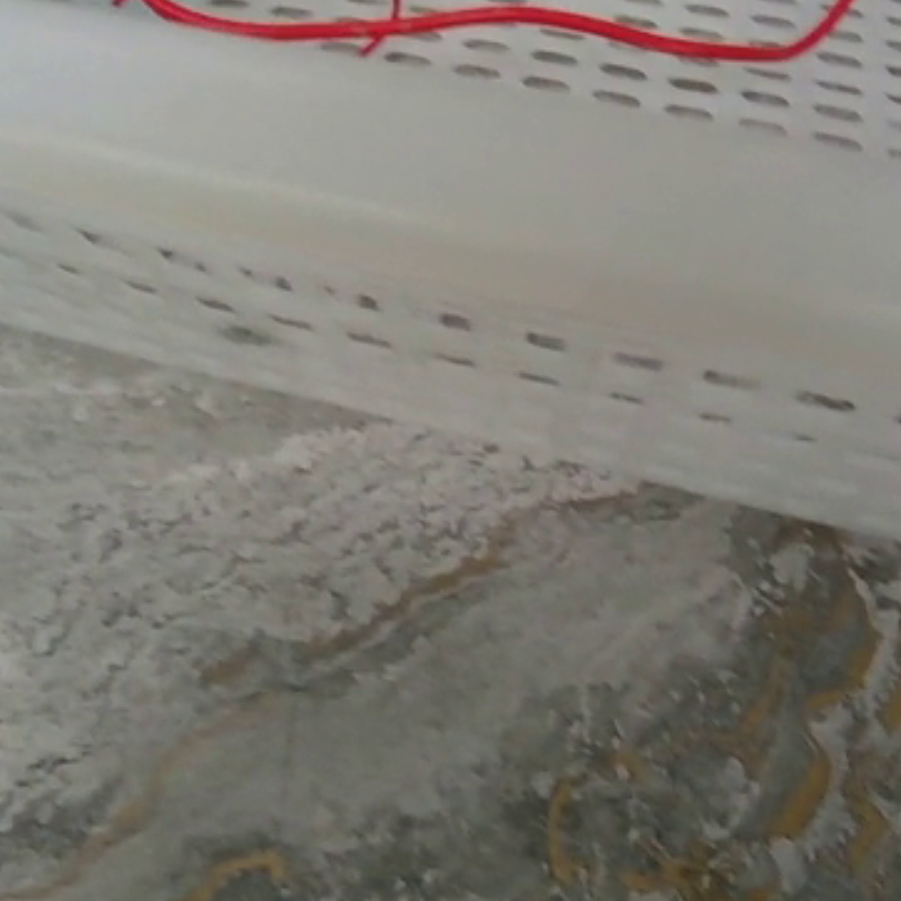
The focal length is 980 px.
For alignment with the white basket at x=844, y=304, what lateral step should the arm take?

The TCP must translate sideways to align with the white basket at x=844, y=304, by 0.023 m to the right.

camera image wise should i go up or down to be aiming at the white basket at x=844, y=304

In the camera picture, the jaws need to travel toward the white basket at x=844, y=304 by going up.

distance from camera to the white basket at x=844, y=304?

The distance from the camera to the white basket at x=844, y=304 comes out to 0.059 m.

